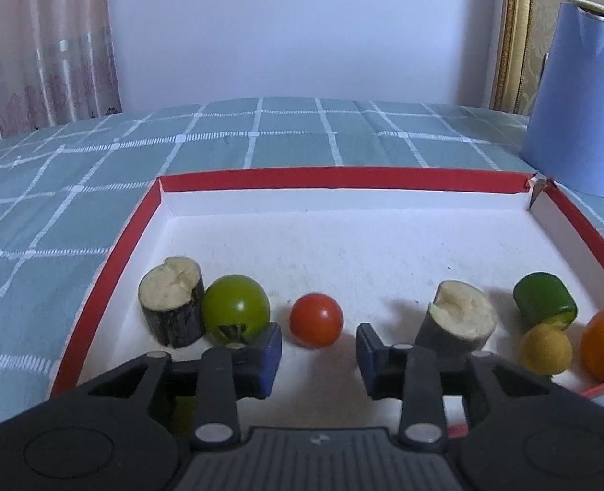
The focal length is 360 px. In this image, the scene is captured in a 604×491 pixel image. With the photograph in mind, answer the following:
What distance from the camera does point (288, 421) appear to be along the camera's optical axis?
142 mm

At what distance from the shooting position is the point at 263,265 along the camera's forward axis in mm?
221

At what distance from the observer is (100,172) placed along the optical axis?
13.45 inches

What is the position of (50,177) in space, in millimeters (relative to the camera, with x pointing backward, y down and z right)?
(-341, -79, -298)

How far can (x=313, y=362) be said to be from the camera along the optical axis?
0.547ft

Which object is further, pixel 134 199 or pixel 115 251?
pixel 134 199

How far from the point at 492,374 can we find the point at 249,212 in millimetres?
215

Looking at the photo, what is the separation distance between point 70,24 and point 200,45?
0.483 meters

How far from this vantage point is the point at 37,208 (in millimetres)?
289

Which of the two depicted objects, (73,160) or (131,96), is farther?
(131,96)

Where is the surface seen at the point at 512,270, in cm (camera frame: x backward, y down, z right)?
(-21.7, 1.8, 14.5)

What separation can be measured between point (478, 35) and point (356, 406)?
1000 millimetres

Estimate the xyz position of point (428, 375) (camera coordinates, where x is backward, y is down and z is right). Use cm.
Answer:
(-8.1, 3.2, 3.1)

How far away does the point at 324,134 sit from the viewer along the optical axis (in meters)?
0.408

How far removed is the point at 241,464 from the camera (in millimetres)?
52

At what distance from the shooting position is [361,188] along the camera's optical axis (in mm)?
262

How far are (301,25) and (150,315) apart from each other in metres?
0.962

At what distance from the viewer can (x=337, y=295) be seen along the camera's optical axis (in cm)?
20.1

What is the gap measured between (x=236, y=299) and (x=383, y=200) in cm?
15.3

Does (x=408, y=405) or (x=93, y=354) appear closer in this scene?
(x=408, y=405)

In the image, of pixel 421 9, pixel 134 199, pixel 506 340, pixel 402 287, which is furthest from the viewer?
pixel 421 9

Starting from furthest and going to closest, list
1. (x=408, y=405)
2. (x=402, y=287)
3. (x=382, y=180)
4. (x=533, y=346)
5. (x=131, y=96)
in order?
1. (x=131, y=96)
2. (x=382, y=180)
3. (x=402, y=287)
4. (x=533, y=346)
5. (x=408, y=405)

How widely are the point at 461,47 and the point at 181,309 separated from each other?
99.0 cm
